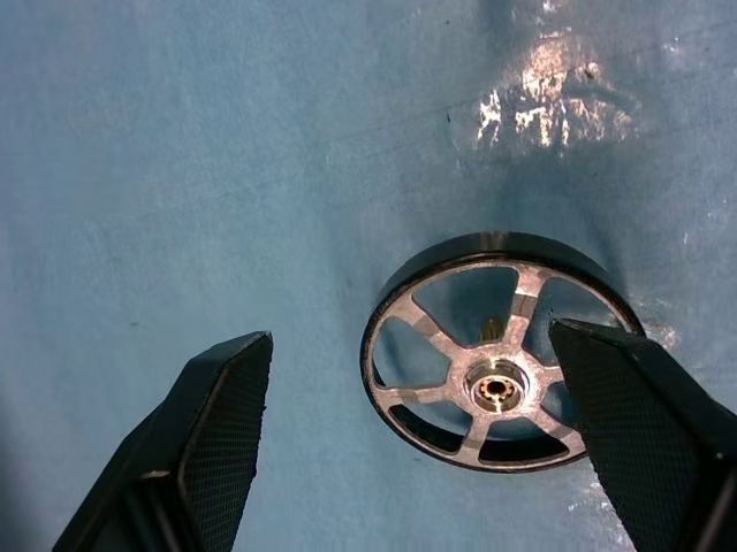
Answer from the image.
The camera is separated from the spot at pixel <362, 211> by 17.2cm.
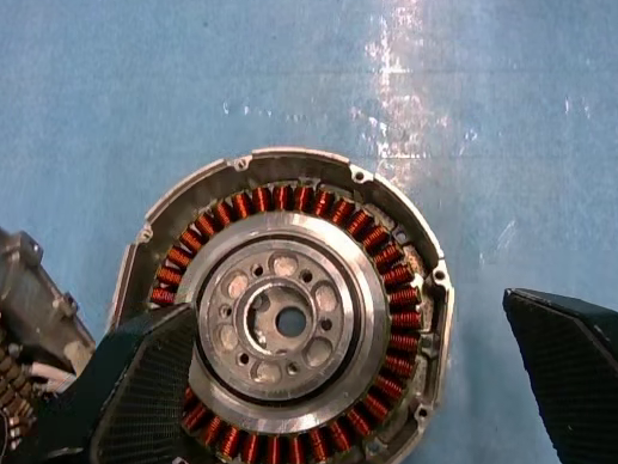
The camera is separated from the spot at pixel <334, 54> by 17.0cm.
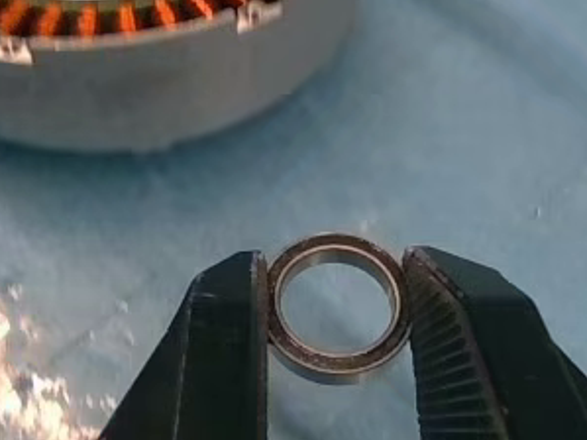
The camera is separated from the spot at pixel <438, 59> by 16.6cm.
